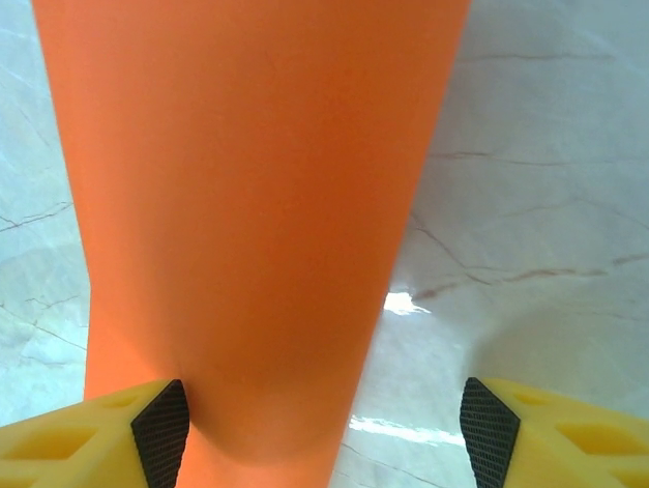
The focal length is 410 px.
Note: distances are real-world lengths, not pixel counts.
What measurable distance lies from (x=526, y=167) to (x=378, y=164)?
2.8 cm

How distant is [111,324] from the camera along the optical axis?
10.5cm

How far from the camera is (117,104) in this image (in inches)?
3.06

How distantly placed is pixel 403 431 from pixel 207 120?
92 millimetres

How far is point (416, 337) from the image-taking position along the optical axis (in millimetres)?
97

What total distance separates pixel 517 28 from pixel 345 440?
108 mm

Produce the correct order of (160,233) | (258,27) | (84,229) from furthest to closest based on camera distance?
(84,229), (160,233), (258,27)

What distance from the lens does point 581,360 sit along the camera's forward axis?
0.087 m

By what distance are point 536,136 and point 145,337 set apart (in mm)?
97

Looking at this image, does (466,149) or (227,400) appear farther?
(227,400)

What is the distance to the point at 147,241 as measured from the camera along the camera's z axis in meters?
0.088

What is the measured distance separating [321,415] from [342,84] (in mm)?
78

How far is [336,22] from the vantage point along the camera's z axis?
0.064 m

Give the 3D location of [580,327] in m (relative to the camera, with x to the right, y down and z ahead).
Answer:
(0.053, 0.017, 0.084)

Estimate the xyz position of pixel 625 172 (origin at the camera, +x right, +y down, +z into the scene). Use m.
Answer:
(0.053, -0.013, 0.072)

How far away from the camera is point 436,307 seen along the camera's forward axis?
0.303 ft

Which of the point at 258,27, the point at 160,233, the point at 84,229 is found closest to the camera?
the point at 258,27

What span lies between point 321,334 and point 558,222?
0.172 feet

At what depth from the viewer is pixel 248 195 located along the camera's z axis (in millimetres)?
77

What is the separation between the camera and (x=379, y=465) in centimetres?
11.7

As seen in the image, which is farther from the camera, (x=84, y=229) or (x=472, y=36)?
(x=84, y=229)

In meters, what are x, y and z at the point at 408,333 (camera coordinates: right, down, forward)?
(0.020, 0.021, 0.097)
